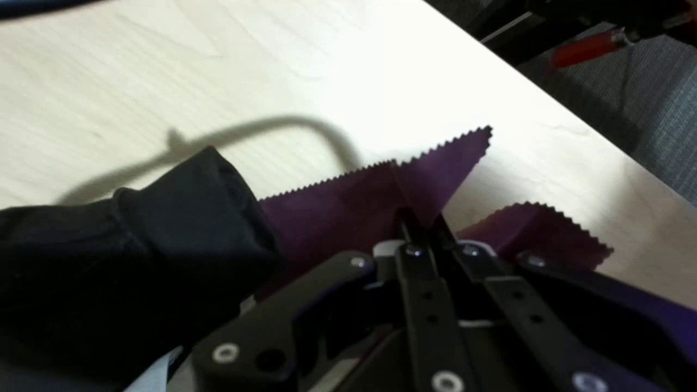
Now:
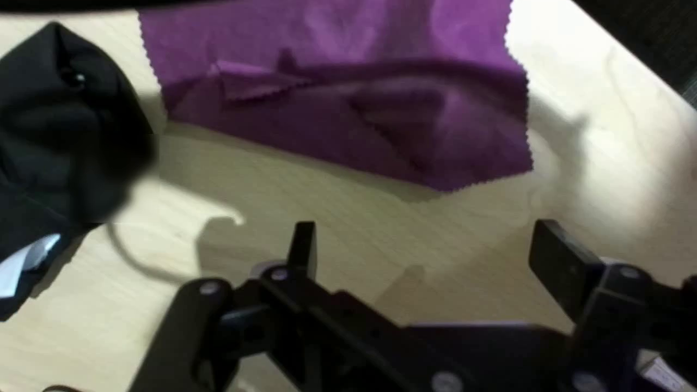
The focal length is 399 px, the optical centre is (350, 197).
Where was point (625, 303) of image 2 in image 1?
on the gripper
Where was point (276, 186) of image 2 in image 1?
hidden
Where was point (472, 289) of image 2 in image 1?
hidden
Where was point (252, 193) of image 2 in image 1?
hidden
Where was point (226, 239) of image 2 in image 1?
hidden
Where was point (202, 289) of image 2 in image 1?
on the gripper
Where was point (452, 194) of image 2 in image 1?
hidden
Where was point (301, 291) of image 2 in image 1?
on the gripper
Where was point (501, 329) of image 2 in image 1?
on the gripper
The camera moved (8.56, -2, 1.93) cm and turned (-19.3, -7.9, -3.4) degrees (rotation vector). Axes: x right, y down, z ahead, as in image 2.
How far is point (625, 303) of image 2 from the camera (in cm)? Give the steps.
Match in image 1: it moves with the camera, so can't triangulate
Depth by eye ~ 9.5 cm
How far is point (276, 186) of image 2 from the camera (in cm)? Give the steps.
Match in image 1: hidden, so can't triangulate
Depth by eye ~ 20.9 cm
